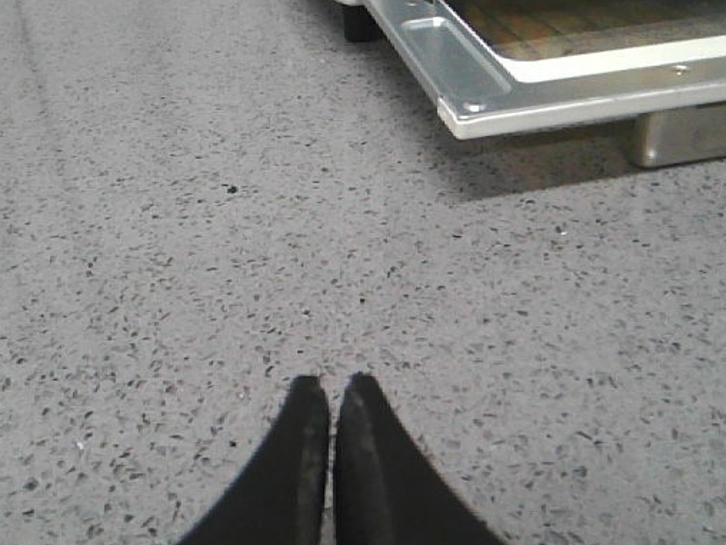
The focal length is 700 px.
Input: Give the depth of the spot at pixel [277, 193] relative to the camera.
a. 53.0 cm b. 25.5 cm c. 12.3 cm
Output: b. 25.5 cm
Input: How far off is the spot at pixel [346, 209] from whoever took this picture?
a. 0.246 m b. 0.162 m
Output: a. 0.246 m
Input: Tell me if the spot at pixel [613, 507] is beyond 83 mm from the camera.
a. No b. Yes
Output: b. Yes
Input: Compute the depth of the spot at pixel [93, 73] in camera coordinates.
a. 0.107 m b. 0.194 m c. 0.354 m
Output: c. 0.354 m
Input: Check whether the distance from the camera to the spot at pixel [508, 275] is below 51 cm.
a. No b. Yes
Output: b. Yes
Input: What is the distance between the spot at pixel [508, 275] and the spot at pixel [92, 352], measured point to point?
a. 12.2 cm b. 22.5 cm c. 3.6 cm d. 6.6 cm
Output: a. 12.2 cm
